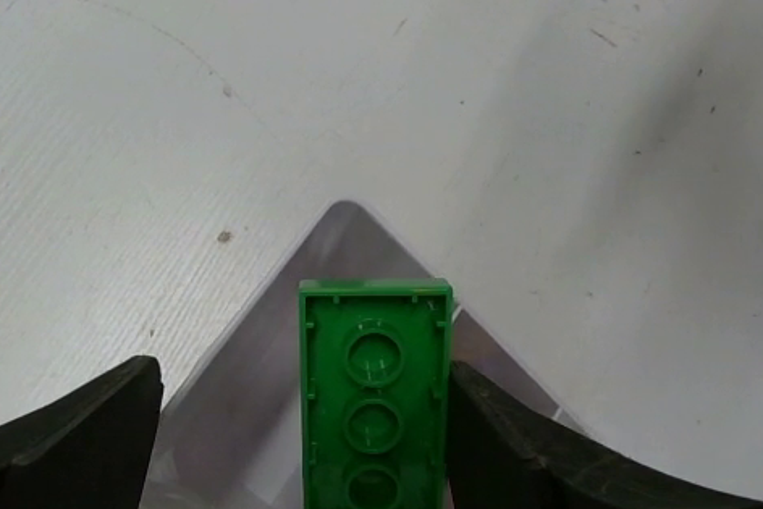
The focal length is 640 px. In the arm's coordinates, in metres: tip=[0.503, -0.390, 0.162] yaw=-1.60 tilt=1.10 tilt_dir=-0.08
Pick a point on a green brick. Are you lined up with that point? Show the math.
Green brick: pixel (374, 419)
Spot straight below the gripper: (296, 374)
Offset right in the picture ≈ 0.015 m
Offset up in the picture ≈ -0.011 m
Picture right, in the arm's axes = (cos(yaw), sin(yaw)) = (cos(-1.60), sin(-1.60)) = (-0.029, -1.000)
Picture up, in the arm's axes = (-sin(yaw), cos(yaw)) = (1.000, -0.029)
Move = offset right · picture right + offset up · picture up = 0.015 · (-0.029, -1.000) + (-0.011) · (1.000, -0.029) = (-0.011, -0.015) m
Goal = tip + move = (0.503, -0.390) + (-0.011, -0.015) = (0.492, -0.405) m
Distance to move = √((-0.011)² + (-0.015)²) = 0.019 m
Lined up (within 0.02 m)? 0.019 < 0.02, so yes
